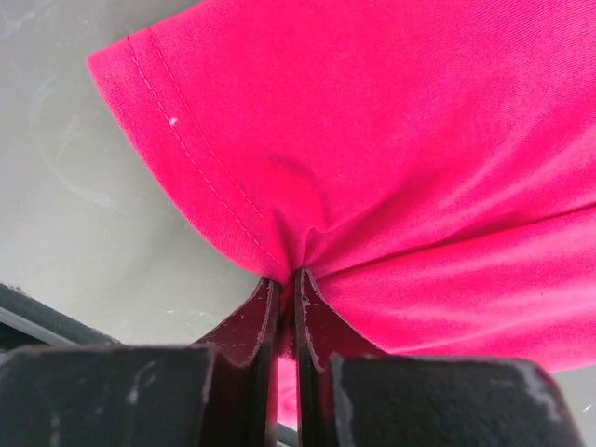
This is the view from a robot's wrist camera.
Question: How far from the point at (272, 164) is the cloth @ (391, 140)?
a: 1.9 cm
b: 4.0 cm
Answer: b

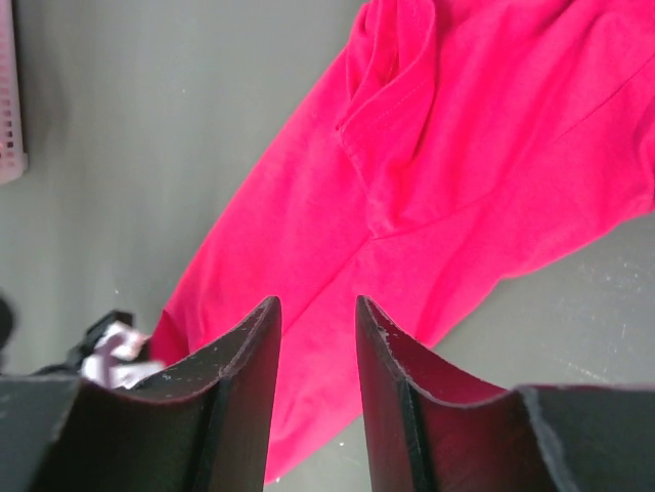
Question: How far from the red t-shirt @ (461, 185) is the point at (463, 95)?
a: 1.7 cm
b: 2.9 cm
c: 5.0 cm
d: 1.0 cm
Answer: c

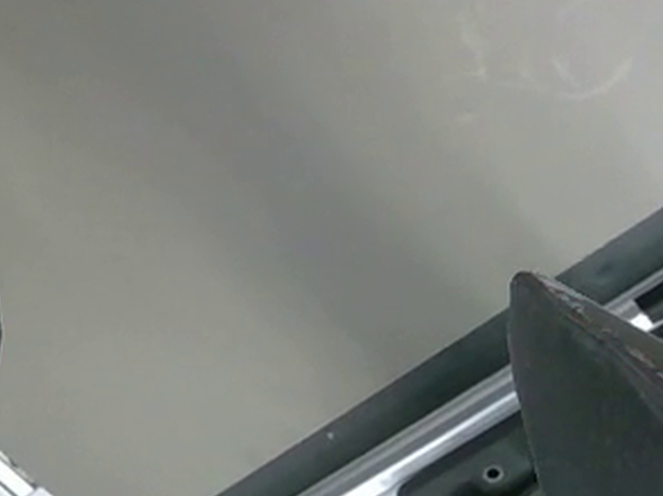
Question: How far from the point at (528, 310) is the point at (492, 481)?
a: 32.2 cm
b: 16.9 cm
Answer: a

